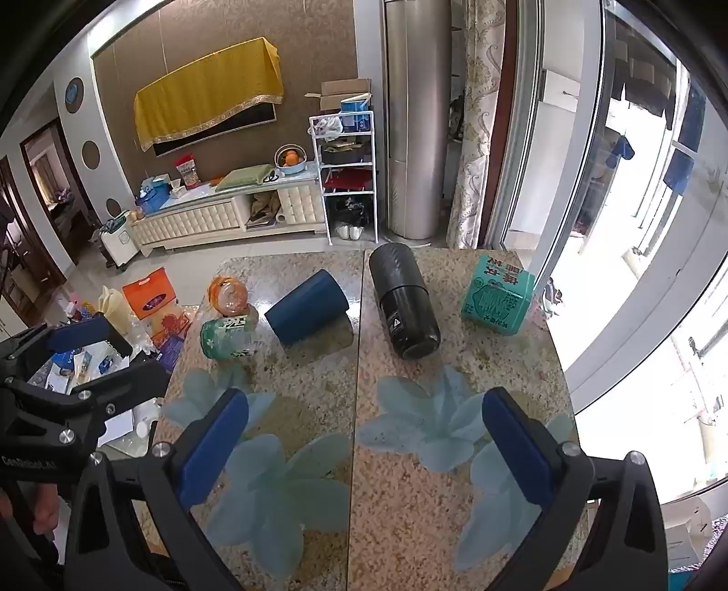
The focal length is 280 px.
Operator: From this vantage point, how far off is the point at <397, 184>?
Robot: approximately 1.495 m
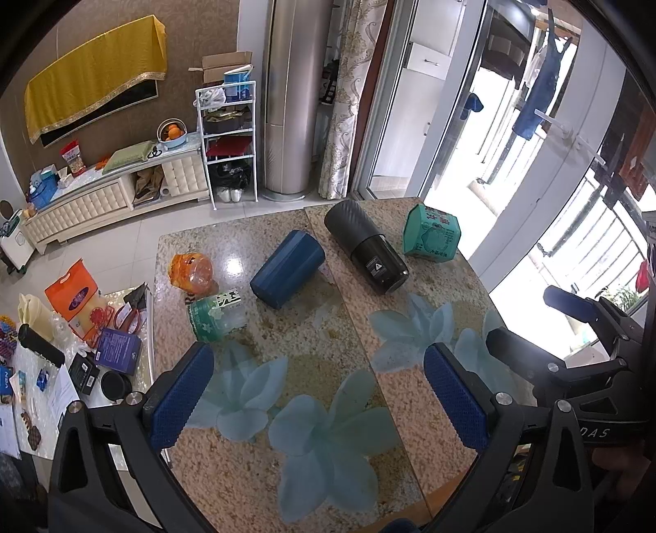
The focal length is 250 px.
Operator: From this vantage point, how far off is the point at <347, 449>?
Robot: approximately 0.280 m
